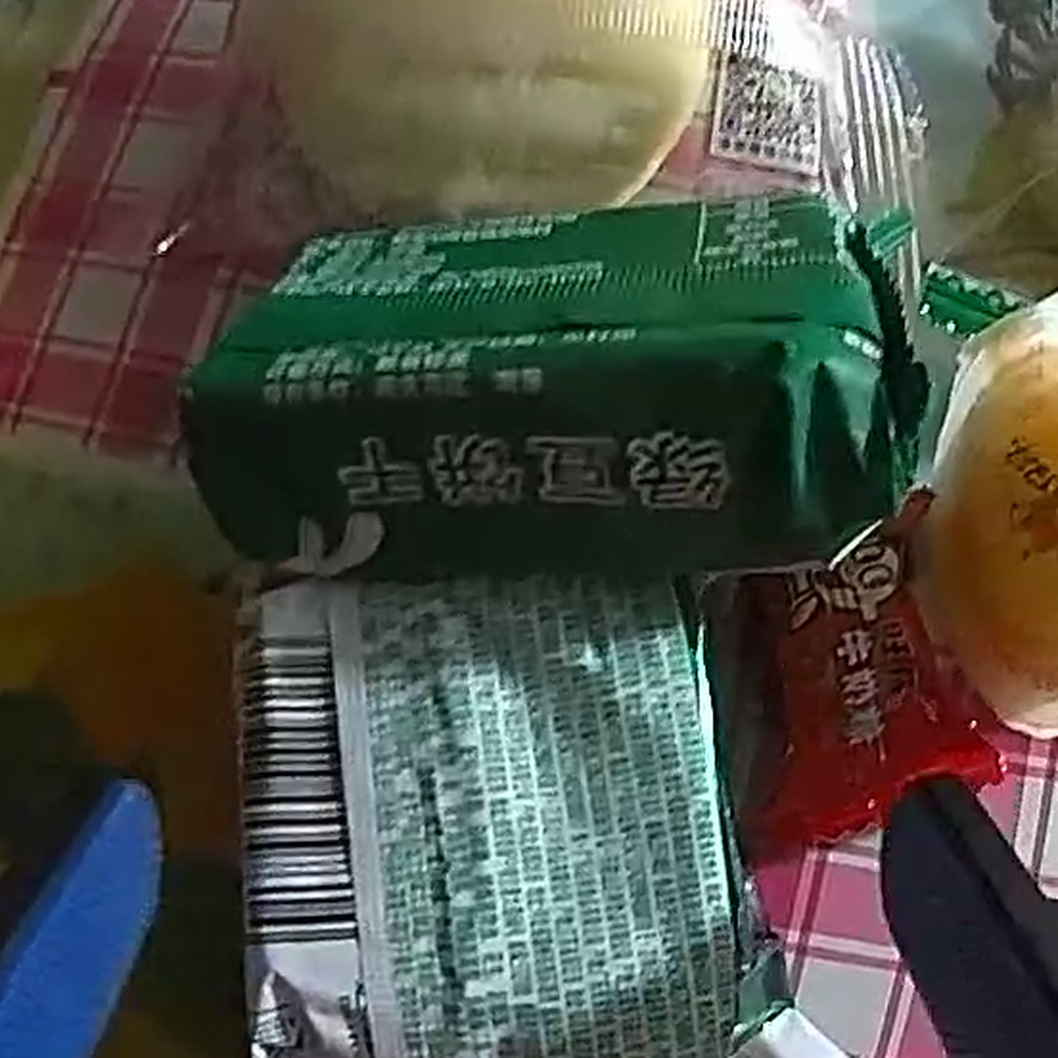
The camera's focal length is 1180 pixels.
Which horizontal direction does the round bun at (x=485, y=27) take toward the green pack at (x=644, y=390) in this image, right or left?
right
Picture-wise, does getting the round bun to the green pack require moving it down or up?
down
